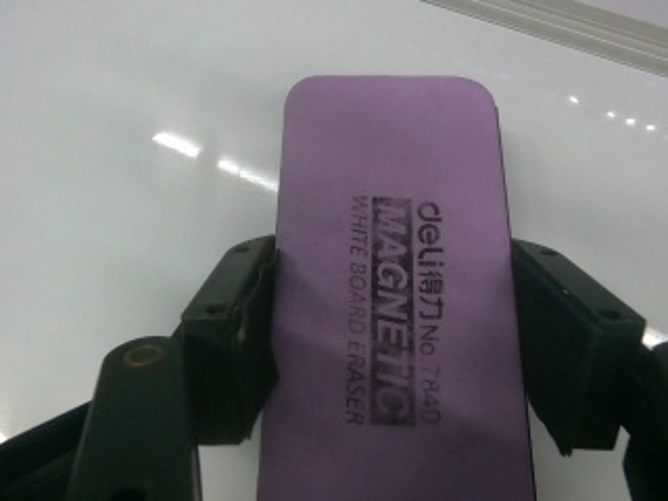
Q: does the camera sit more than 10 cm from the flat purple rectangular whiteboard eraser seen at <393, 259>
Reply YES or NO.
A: NO
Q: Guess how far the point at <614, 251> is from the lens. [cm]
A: Roughly 12.4 cm
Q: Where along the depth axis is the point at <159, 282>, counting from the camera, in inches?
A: Roughly 4.9 in
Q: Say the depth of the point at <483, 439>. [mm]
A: Roughly 77 mm
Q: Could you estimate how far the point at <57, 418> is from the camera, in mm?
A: Roughly 63 mm
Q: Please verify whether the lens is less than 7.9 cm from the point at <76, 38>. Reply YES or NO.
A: NO
